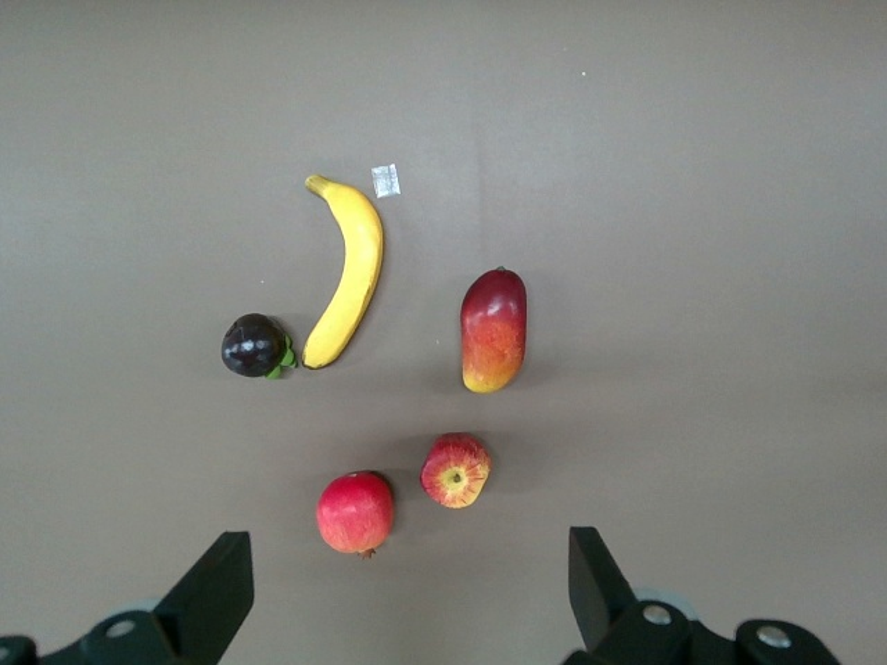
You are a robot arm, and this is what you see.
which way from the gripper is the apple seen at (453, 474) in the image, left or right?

Right

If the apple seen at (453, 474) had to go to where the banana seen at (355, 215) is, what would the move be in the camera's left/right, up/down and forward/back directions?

3.7 inches to the left, 9.8 inches up, 0.3 inches back

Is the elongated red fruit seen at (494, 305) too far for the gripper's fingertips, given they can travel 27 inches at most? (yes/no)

No

